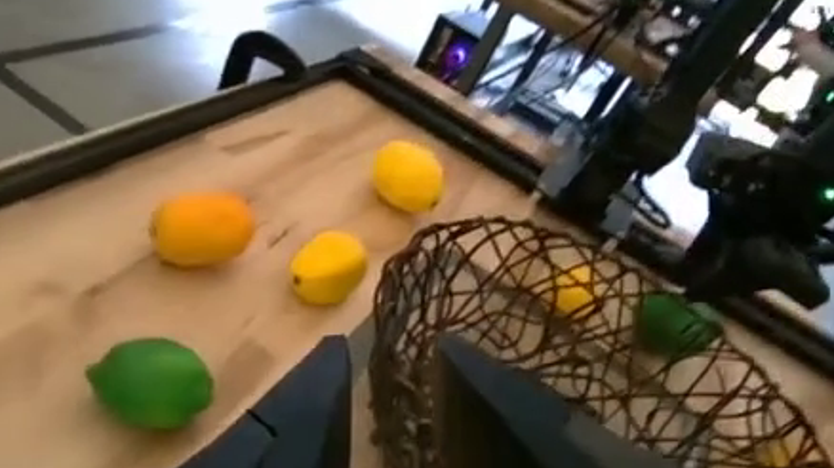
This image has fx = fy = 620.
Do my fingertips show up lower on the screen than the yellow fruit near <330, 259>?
yes
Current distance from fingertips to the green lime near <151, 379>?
25.6cm
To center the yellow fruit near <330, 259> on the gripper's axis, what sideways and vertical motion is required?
left: 1.4cm, down: 11.1cm
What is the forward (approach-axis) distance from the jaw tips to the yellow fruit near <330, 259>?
35.3cm
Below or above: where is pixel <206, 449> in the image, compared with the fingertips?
below
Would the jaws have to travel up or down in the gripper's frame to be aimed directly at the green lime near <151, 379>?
down
